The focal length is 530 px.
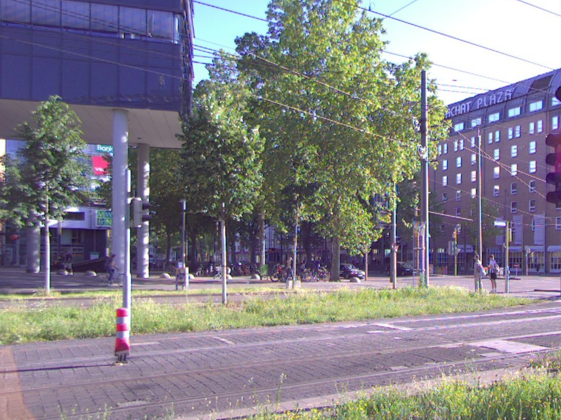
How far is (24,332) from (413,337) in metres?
7.74

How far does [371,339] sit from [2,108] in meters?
31.9

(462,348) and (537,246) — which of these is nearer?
(462,348)

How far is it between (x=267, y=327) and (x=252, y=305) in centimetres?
326

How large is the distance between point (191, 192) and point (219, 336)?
6.93m

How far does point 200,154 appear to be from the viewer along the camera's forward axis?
622 inches

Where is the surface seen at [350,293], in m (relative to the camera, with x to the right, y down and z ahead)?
(2.67, 3.02, 19.82)

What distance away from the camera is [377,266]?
2475 inches

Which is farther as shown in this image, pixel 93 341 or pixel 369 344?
pixel 93 341

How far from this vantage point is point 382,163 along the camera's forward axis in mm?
35077

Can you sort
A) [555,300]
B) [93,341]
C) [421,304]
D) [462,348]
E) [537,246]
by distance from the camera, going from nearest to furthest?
[462,348] → [93,341] → [421,304] → [555,300] → [537,246]

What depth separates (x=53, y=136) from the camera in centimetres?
2395

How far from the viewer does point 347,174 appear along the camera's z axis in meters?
41.5

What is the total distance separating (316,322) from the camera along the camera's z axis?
12.9 metres

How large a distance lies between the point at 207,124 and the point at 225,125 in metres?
0.88

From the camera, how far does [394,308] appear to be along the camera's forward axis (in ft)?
50.8

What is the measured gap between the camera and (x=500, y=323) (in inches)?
476

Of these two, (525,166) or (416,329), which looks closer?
(416,329)

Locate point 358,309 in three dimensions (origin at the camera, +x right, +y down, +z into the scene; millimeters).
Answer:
(2269, 2778, 15134)

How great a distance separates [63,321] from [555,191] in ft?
31.9

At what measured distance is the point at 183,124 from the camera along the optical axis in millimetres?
16213

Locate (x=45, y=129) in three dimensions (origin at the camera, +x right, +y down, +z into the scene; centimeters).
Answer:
(-974, -318, 2433)

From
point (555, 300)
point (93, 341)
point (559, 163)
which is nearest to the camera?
point (559, 163)
